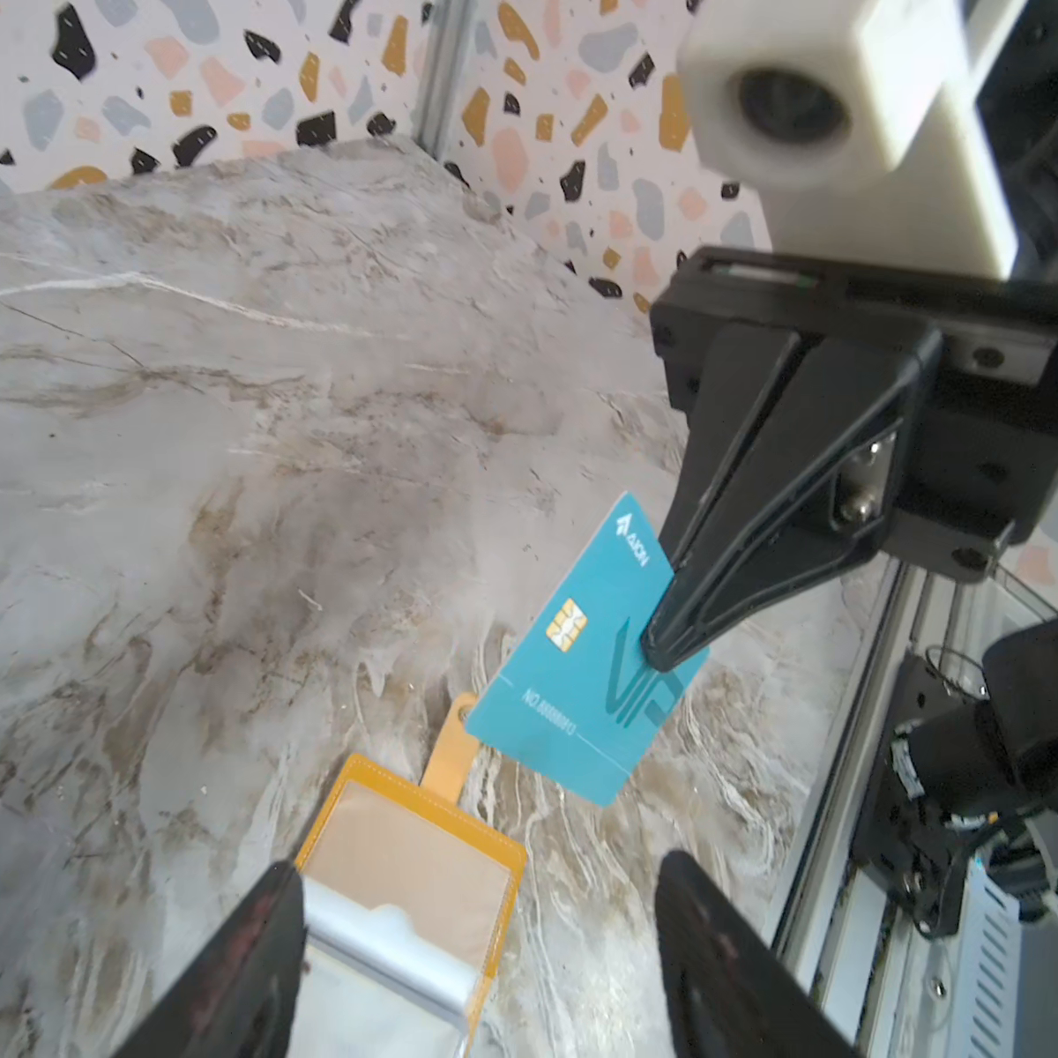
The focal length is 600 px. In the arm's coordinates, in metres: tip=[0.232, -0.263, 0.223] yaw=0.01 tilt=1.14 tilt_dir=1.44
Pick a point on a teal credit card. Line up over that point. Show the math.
Teal credit card: at (574, 707)
Spot straight below the gripper: (328, 990)
Offset right in the picture: about 0.027 m
Offset up in the picture: about 0.040 m
Picture right, in the arm's axes = (cos(yaw), sin(yaw)) = (cos(0.01), sin(0.01)) = (1.000, 0.010)
Picture up, in the arm's axes = (-sin(yaw), cos(yaw)) = (-0.010, 1.000)
Move = offset right * picture right + offset up * picture up = 0.027 * (1.000, 0.010) + 0.040 * (-0.010, 1.000) = (0.027, 0.040) m
Goal = tip + move = (0.232, -0.263) + (0.027, 0.040) = (0.259, -0.223) m
Distance to move = sqrt(0.027^2 + 0.040^2) = 0.048 m
Already lined up (within 0.02 m)? 0.048 >= 0.02, so no
